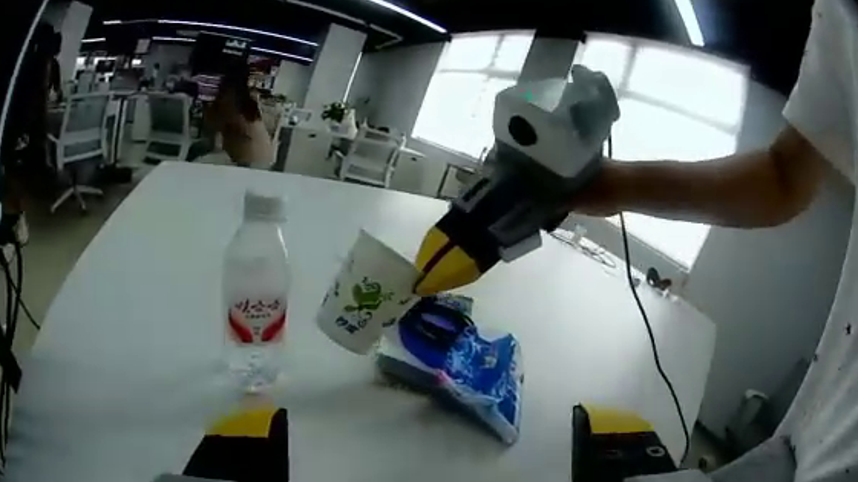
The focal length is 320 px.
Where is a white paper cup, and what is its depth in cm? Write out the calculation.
Position in the image: (357, 299)
Edges: (336, 277), (397, 318)
Size in the image = sqrt((397 - 336)**2 + (318 - 277)**2) = 73 px
Real size ~ 5.4 cm
Distance = focal length * real size / size in the image = 320 * 5.4 / 73 = 23.7 cm
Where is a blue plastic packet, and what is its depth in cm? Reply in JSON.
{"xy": [463, 360], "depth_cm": 34.9}
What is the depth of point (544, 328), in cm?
56.3
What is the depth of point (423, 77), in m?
4.269
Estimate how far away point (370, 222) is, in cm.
76.5
